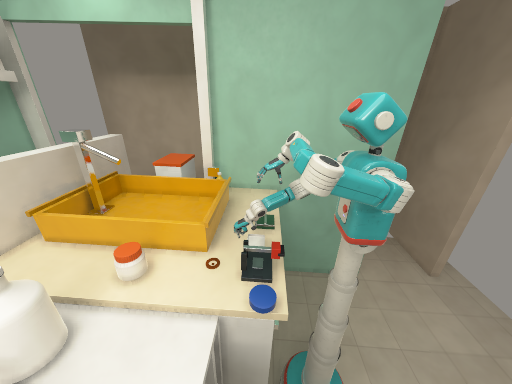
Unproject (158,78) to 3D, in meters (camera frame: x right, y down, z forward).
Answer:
(-1.267, -1.475, 2.626)

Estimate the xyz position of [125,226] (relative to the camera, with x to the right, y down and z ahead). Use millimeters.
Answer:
(-666, 176, 1032)

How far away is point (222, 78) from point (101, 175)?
120.4 centimetres

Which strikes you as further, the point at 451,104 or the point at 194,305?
the point at 451,104

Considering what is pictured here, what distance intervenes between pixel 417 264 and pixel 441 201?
31.77 inches

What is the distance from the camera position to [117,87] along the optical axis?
2699 mm

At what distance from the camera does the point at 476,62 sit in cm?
184.3

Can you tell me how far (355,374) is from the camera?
4.599ft

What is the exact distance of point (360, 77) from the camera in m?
1.46

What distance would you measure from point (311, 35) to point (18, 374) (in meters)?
2.07

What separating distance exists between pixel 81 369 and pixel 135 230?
0.55 metres

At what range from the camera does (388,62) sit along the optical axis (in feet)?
4.62

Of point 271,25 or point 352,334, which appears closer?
point 271,25

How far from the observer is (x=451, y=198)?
2017mm

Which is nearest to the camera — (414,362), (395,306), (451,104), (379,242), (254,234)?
(379,242)

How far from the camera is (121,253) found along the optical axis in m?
0.86

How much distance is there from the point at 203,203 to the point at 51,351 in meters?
1.01

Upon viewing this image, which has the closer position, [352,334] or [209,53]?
[209,53]

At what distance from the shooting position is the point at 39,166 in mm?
1149

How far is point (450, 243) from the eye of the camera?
2045 millimetres

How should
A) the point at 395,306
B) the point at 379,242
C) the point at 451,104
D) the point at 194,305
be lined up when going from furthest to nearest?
the point at 451,104 → the point at 395,306 → the point at 194,305 → the point at 379,242

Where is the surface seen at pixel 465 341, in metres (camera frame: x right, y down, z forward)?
(1.682, 1.201, 1.623)

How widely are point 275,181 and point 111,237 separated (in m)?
1.25
